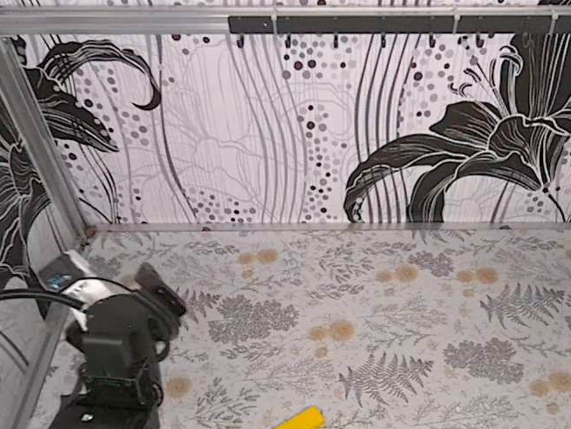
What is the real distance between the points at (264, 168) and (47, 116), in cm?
37.3
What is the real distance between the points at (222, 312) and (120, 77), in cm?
41.8
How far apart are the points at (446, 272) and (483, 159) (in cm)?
21.6
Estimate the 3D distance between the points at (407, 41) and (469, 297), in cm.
43.9
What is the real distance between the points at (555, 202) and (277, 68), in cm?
58.9
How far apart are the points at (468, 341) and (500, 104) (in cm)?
40.5
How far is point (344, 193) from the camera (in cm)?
122.2
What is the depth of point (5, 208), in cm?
103.2
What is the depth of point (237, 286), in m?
1.151
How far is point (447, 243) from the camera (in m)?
1.215
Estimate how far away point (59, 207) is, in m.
1.193
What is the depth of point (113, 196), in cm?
122.1
